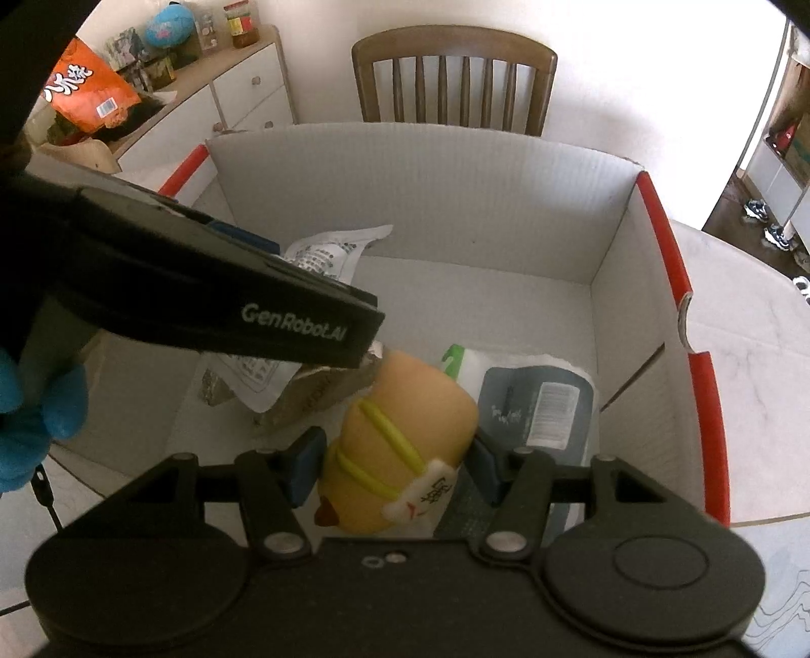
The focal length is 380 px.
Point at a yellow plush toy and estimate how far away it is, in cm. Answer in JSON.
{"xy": [398, 453], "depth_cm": 10.5}
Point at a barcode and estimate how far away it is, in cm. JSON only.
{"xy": [552, 421], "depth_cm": 15.1}
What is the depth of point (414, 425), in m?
0.108
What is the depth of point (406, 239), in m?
0.253
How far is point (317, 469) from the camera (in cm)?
11.3
